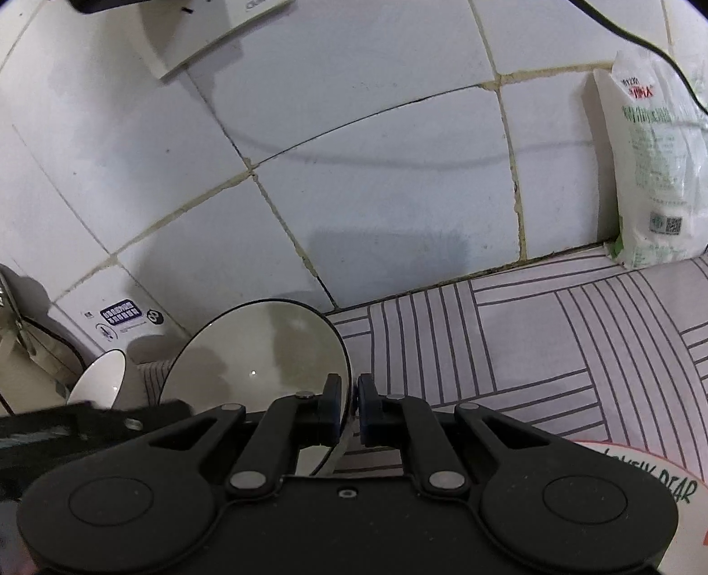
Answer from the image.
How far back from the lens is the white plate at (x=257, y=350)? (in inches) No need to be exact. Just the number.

7

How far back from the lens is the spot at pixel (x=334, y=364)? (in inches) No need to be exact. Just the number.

7

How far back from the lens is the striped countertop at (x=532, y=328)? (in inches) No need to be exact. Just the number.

7

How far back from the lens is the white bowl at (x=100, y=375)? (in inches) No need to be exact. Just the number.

10

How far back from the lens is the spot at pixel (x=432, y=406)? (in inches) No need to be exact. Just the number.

7

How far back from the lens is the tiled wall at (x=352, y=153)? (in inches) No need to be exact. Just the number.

7

